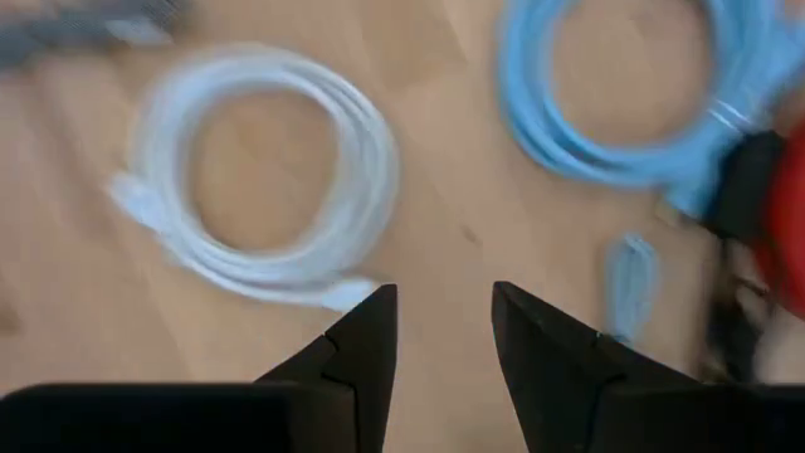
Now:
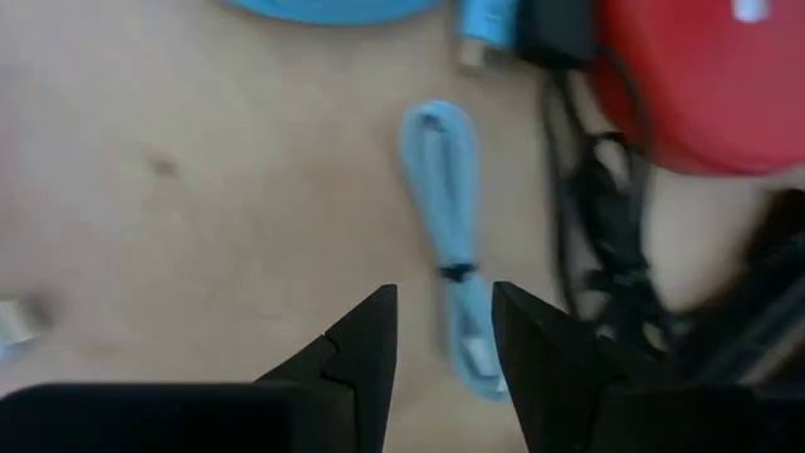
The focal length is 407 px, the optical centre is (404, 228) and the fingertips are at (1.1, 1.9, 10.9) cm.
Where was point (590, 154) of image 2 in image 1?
[733, 293]
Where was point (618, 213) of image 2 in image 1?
[746, 339]
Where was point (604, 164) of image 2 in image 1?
[739, 301]
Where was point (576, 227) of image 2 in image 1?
[709, 336]
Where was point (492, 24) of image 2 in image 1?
[689, 203]
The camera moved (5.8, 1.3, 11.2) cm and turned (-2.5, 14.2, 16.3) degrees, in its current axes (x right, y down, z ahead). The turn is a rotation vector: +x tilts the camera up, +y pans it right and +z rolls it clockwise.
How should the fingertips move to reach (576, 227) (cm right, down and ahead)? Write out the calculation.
In image 1: (709, 336)
Lens distortion: small, but the point shifts too little to triangulate reliably
Depth by eye ≈ 17.3 cm
Right of the camera = (x − centre x) × depth / focal length = (576 − 404) × 17.3 / 407 = 7.3 cm
Down from the camera = (y − centre y) × depth / focal length = (227 − 228) × 17.3 / 407 = 0.0 cm
From the fingertips = (right, down, depth) − fingertips = (7.3, 0.0, 17.3) − (1.1, 1.9, 10.9) = (6.2, -1.9, 6.4) cm
If I closed now, would that point be between the fingertips? no
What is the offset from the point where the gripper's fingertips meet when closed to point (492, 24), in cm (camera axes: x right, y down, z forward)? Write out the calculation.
In image 1: (689, 203)
Lens distortion: small
Without the rotation = (689, 203) rotated by (2.5, -14.2, -16.3) degrees = (543, 133)
Parallax in y = 133 − 24 = 109 px
Pixels from centre = 133 − 228 = -95 px
Depth = (focal length × move down − pixels from centre × move ahead) / parallax = (407 × 1.3 − (-95) × 11.2) / 109 = (529.1 − (-1064)) / 109 = 1593.1 / 109 = 14.6 cm
Right of the camera = (x − centre x) × depth / focal length = (492 − 404) × 14.6 / 407 = 3.2 cm
Down from the camera = (y − centre y) × depth / focal length = (24 − 228) × 14.6 / 407 = -7.3 cm
From the fingertips = (right, down, depth) − fingertips = (3.2, -7.3, 14.6) − (1.1, 1.9, 10.9) = (2.1, -9.2, 3.7) cm
If I closed now, would that point be between the fingertips? no
